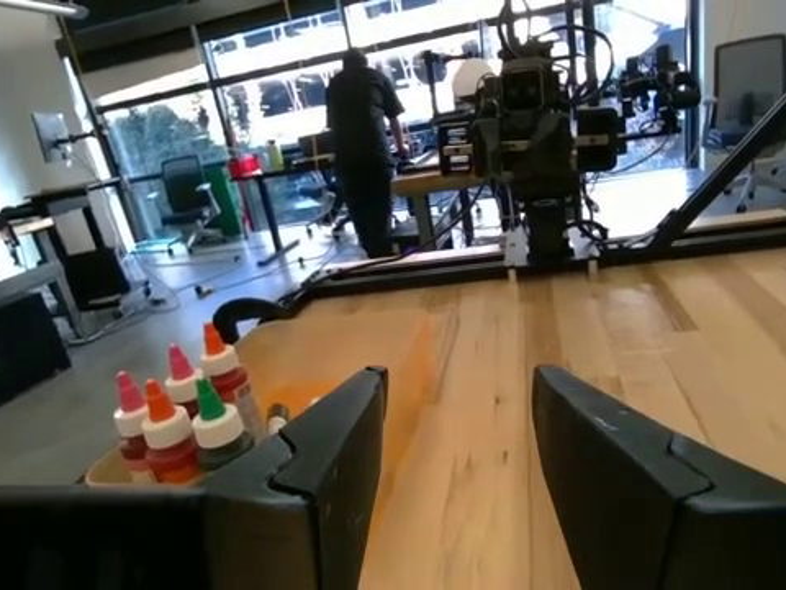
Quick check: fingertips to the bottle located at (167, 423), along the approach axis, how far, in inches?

6.7in

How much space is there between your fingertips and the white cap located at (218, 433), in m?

0.239m

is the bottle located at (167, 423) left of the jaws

yep

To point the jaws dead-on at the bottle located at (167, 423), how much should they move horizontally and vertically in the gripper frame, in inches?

left: 6.1in and down: 4.7in

